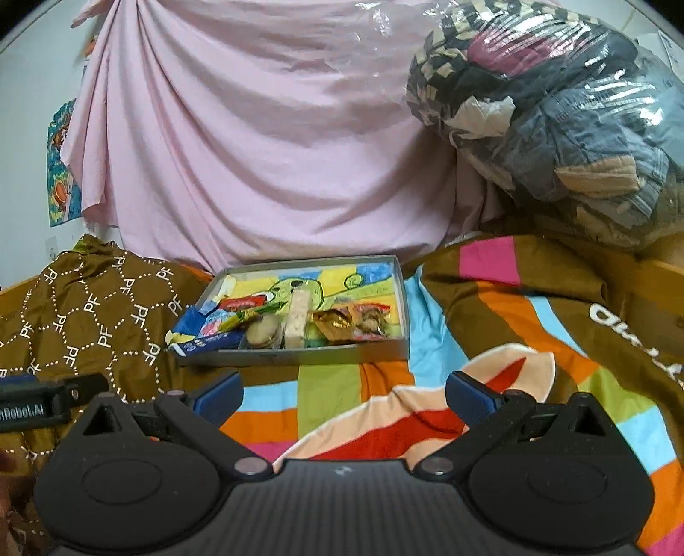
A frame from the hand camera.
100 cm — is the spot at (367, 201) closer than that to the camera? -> Yes.
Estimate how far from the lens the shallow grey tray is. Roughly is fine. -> 46 cm.
